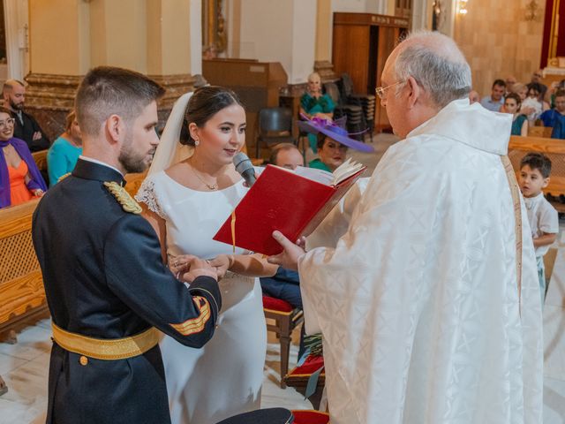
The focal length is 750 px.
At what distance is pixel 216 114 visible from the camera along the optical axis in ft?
9.39

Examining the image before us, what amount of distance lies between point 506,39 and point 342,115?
10.8 meters

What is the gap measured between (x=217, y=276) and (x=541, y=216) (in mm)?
3218

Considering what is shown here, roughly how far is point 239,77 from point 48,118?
434cm

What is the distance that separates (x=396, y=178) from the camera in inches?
89.7

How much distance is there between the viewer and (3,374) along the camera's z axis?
4.53 meters

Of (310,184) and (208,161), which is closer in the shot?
(310,184)

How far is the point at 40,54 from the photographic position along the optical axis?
25.5ft

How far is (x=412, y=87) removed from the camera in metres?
2.36

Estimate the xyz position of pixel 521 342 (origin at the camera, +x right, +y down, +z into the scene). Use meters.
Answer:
(0.78, 0.43, 2.45)

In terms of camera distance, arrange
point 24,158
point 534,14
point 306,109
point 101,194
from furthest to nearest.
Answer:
point 534,14 > point 306,109 > point 24,158 > point 101,194

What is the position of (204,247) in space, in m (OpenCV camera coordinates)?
(-0.30, 0.14, 2.90)

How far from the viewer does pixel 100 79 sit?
6.73ft

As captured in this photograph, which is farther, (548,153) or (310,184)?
(548,153)

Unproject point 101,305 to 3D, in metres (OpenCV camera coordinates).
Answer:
(-0.50, 0.26, 2.07)

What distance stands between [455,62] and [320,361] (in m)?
1.70

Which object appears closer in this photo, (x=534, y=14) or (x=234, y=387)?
(x=234, y=387)

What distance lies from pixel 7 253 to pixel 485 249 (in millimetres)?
3315

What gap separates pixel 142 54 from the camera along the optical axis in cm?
803

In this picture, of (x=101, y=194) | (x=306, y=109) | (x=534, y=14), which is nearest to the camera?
(x=101, y=194)

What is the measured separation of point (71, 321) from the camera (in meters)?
2.11

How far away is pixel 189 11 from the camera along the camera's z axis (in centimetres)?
838

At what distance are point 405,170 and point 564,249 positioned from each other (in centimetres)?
601
